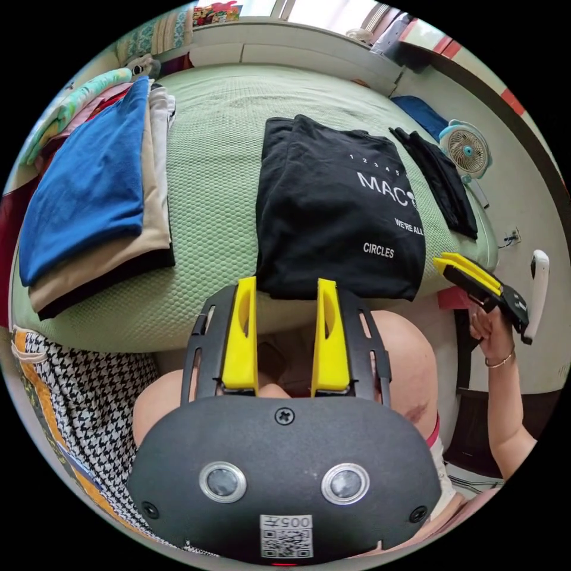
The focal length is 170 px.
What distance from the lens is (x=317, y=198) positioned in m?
0.225

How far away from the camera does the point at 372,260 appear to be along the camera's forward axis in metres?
0.234

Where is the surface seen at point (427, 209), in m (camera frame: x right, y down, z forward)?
(0.335, -0.193, 0.290)

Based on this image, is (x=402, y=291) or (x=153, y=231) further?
(x=402, y=291)

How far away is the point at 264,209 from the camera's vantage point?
21.3 centimetres

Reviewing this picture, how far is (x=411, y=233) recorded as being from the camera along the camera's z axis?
25.0cm

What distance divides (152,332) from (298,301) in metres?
0.214

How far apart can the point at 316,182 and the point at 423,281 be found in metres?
0.283

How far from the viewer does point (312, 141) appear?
0.808ft

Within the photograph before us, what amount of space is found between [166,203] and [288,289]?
197 mm

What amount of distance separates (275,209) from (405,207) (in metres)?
0.255

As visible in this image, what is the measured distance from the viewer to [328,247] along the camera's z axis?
0.727 feet

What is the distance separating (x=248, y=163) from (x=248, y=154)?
0.020 meters

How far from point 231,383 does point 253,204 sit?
225 millimetres

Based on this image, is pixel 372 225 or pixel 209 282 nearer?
pixel 209 282

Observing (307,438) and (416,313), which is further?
(416,313)

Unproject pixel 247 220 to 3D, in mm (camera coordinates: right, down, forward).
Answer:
(-57, -94, 213)

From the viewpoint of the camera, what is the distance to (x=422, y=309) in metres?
0.882

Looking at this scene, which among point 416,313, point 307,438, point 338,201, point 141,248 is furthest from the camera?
point 416,313

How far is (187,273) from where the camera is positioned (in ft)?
0.619

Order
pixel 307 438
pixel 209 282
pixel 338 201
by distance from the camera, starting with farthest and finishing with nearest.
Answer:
pixel 338 201 > pixel 209 282 > pixel 307 438

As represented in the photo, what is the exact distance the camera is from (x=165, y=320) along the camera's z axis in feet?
0.599

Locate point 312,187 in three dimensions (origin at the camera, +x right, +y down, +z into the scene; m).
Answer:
(0.036, -0.156, 0.226)
